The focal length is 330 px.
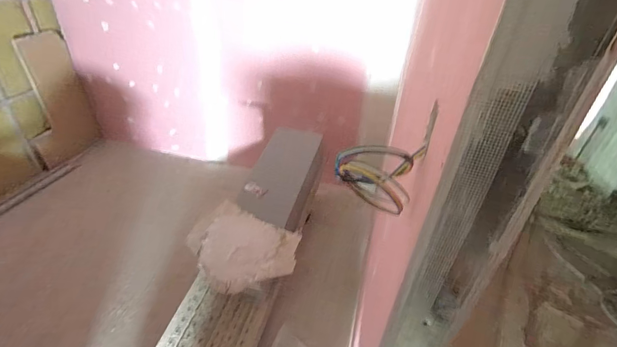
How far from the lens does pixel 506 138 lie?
0.311m

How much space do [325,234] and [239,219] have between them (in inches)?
29.40

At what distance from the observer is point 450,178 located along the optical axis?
348 millimetres

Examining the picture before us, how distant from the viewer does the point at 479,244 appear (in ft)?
1.255

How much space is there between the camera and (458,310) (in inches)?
17.91

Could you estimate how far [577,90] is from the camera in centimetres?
27.3

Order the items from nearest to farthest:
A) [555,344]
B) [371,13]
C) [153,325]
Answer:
[153,325] < [555,344] < [371,13]

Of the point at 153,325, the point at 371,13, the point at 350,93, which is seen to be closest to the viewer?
the point at 153,325

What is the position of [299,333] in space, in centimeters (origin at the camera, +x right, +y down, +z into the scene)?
(-4.9, 85.3, 173.7)

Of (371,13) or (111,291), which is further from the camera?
(371,13)

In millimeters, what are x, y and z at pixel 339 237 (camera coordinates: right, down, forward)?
(207, 422, 2152)

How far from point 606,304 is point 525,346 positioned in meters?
0.798

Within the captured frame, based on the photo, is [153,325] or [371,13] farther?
[371,13]

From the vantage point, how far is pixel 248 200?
1688mm

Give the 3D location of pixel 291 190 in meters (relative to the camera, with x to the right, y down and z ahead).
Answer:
(-0.090, 0.090, 1.758)

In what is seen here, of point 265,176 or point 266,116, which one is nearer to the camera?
point 265,176

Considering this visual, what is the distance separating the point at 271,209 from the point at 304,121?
946 millimetres

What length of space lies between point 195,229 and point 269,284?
1.466 feet

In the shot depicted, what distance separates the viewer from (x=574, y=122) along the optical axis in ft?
0.941

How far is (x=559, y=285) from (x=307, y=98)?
6.475ft

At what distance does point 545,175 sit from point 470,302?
0.689ft

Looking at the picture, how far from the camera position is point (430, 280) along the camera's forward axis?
17.34 inches

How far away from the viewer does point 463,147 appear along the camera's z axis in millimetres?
325
